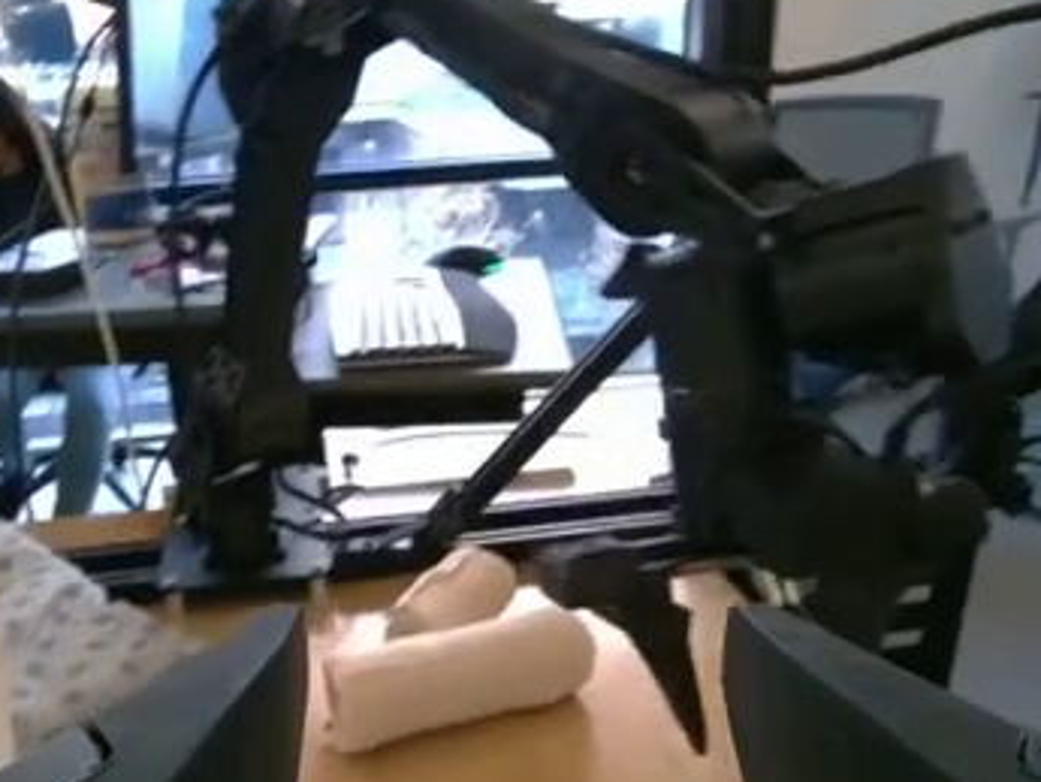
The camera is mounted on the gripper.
1. how far away is the gauze roll near column 426, row 683 from the camera in this shot
Roughly is fine. Don't use digits.
fifty-five centimetres
2. how far away is the grey patterned cloth pouch near column 82, row 644 from the camera in this shot
Roughly is fine. Don't use digits.
fifty-nine centimetres
3. Tell me how wide the gauze roll near column 426, row 683 is. Roughly is fine. Don't use digits.
five centimetres
4. Checking: how far is the grey patterned cloth pouch near column 82, row 644 from the gauze roll near column 426, row 683? Roughly is fine. Don't use digits.
twenty-one centimetres
